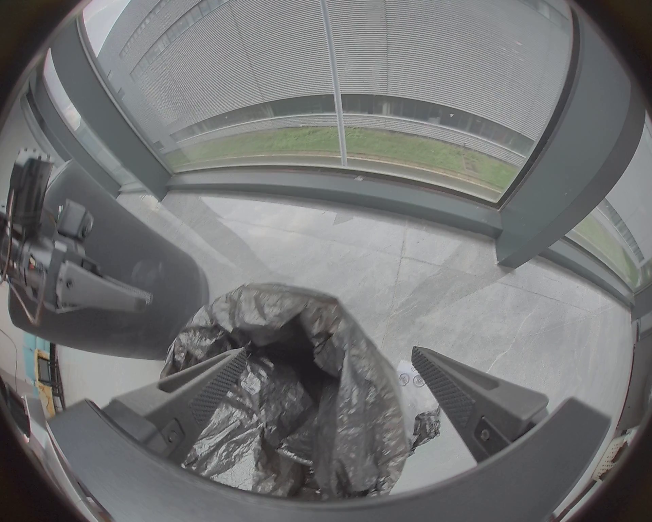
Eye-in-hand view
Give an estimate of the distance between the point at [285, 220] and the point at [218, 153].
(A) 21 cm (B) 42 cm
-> B
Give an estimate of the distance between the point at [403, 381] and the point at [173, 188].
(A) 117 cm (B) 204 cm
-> A
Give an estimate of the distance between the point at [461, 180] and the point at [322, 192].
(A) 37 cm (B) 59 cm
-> A
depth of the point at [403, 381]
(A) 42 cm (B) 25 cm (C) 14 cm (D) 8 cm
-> B
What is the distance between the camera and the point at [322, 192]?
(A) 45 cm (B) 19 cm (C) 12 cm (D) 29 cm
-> A
